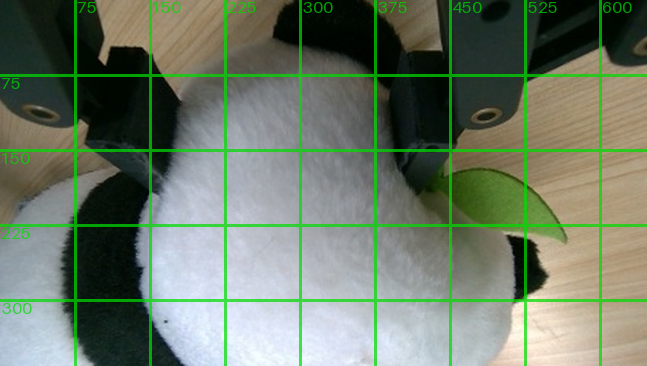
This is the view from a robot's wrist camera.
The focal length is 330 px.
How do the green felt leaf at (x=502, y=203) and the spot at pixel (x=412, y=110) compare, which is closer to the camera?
spot at pixel (x=412, y=110)

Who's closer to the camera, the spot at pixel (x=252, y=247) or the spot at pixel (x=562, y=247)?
spot at pixel (x=252, y=247)

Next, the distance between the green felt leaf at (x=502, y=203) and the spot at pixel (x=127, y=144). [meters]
0.112

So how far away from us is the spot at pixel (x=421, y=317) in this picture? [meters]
0.082

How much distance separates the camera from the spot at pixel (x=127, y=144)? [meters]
0.069

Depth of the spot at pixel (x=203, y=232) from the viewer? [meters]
0.091

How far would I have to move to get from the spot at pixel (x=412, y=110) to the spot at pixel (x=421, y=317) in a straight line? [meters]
0.051

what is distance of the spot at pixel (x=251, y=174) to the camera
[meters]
0.076

